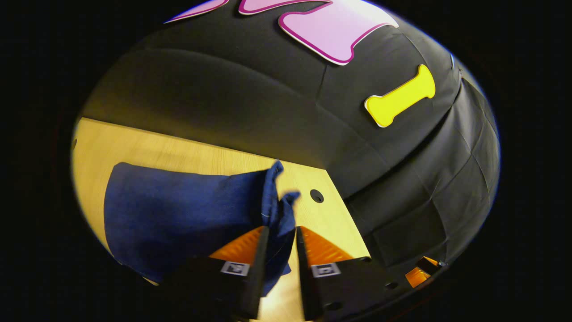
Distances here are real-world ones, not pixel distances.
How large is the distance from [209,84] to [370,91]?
0.325 meters

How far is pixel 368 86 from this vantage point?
9.15 inches

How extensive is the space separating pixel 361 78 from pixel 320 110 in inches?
4.93

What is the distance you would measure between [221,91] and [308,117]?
18.2 cm

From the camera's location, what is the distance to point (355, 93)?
24.7 centimetres

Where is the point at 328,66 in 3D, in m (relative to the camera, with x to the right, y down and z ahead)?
(0.076, -0.192, 0.188)

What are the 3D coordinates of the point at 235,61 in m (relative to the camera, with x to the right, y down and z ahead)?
(-0.075, -0.174, 0.152)

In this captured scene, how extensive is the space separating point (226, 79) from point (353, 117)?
0.957 ft

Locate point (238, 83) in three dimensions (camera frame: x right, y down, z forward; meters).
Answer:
(-0.077, -0.148, 0.190)

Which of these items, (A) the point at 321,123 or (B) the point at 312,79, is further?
(A) the point at 321,123

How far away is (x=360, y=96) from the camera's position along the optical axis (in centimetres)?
25.5

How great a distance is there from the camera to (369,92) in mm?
245

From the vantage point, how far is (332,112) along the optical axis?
0.284 meters

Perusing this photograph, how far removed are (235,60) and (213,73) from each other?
0.042 meters

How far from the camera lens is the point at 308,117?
28.7 centimetres

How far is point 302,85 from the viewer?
217mm

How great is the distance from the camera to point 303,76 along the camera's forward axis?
0.202 metres

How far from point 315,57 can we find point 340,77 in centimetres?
6.9

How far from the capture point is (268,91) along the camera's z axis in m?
0.216
